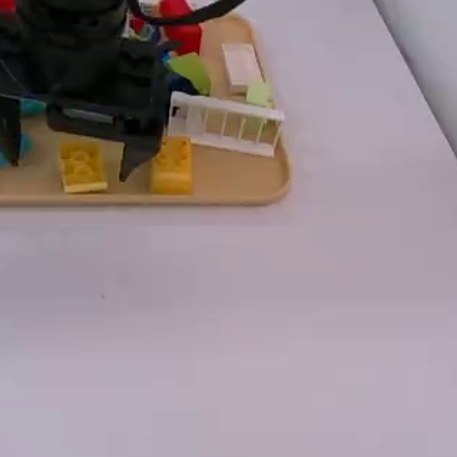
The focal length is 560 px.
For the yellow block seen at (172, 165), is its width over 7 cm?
no

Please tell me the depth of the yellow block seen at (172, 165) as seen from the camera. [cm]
Around 45.0 cm.

